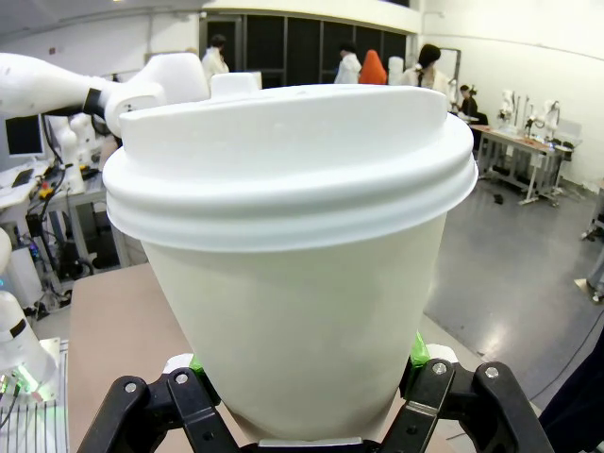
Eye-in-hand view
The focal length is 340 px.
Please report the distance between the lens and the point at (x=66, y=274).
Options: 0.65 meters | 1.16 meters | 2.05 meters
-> 2.05 meters
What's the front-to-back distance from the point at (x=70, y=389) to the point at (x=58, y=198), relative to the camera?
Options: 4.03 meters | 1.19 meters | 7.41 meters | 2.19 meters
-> 1.19 meters
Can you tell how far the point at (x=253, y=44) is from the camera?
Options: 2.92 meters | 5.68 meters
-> 5.68 meters
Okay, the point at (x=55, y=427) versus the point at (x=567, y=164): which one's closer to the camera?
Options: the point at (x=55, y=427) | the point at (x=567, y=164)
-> the point at (x=55, y=427)
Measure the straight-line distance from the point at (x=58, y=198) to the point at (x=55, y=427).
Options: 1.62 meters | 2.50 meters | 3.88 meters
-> 1.62 meters
